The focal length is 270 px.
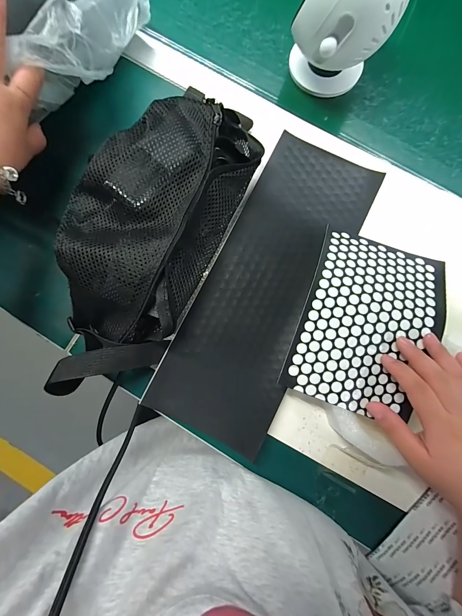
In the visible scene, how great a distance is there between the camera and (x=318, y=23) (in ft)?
0.857

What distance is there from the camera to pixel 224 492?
0.799 ft

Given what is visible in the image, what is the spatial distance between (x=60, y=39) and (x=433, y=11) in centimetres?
47.8

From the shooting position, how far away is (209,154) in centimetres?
26.7

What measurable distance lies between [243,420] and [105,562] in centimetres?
15.1

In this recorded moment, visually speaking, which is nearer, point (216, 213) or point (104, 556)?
point (104, 556)

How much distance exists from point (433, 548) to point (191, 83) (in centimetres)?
59.6

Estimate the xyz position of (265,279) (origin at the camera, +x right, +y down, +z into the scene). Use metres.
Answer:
(0.039, -0.033, 0.307)

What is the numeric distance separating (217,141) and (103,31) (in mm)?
156

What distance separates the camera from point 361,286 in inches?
10.63

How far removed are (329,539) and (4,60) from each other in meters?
0.513

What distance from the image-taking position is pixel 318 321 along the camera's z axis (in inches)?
10.38

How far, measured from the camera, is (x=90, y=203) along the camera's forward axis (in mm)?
278

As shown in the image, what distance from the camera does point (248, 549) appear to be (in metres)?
0.210

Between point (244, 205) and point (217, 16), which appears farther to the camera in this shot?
point (217, 16)

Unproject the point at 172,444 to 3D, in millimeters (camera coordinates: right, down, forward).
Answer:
(-72, 168, 327)

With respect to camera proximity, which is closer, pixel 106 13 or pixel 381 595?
pixel 381 595

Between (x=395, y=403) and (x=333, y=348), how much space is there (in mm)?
86

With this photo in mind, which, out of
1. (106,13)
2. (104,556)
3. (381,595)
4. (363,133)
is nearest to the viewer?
(104,556)

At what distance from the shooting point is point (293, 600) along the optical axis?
186 mm

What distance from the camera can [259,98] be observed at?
0.342 m

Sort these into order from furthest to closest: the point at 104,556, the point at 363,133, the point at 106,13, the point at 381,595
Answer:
the point at 363,133
the point at 106,13
the point at 381,595
the point at 104,556

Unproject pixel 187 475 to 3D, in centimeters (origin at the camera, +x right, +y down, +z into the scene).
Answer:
(-4.1, 16.0, 25.4)
